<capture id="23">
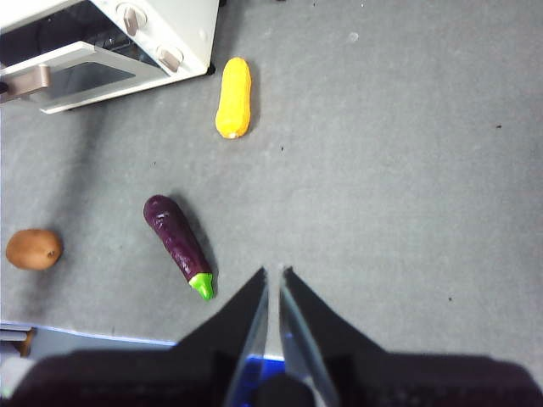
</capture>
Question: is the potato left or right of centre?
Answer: left

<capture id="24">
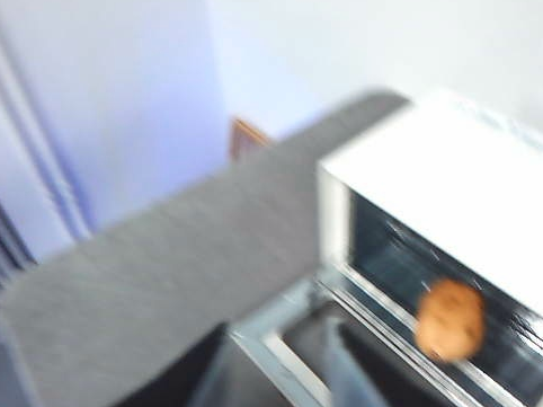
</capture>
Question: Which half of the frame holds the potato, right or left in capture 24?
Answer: right

